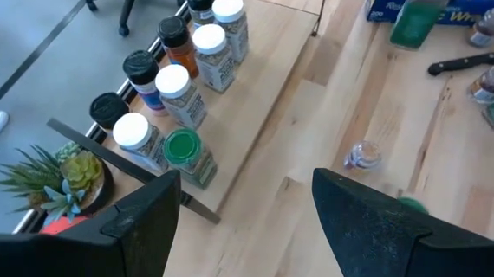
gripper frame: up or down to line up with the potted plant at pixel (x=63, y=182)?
Down.

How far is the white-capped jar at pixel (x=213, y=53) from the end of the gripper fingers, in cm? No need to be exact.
~30 centimeters.

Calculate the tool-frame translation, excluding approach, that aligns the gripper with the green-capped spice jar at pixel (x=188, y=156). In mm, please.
Left by 44 millimeters / down by 74 millimeters.

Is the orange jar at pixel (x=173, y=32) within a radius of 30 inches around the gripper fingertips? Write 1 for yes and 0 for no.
1

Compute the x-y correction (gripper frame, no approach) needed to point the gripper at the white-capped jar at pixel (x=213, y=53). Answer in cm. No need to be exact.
Left by 2 centimeters / up by 3 centimeters.

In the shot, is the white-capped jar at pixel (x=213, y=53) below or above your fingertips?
Above.

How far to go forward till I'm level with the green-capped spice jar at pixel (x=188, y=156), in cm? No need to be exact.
~19 centimeters.

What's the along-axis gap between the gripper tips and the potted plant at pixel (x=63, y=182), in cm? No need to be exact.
~24 centimeters.

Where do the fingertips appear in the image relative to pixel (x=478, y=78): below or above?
Below.

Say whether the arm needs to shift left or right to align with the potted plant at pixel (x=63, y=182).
Left.

